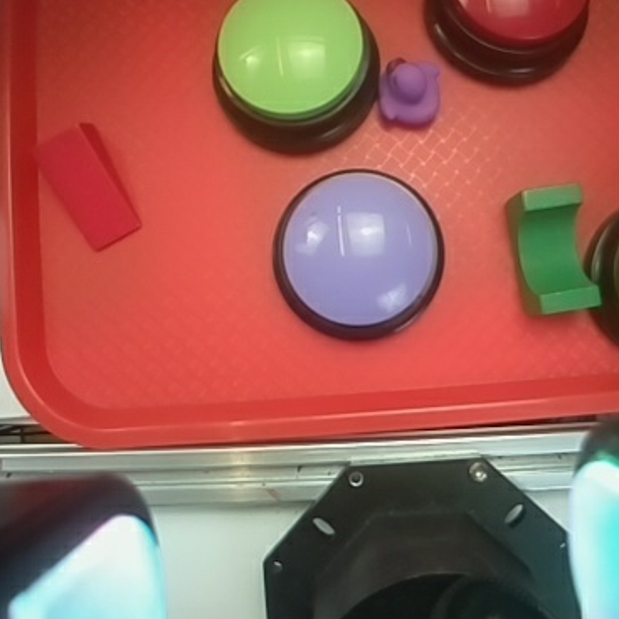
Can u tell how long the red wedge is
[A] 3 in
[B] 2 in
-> [A] 3 in
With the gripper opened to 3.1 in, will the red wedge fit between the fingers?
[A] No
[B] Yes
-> [B] Yes
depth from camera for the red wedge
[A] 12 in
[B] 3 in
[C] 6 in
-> [A] 12 in
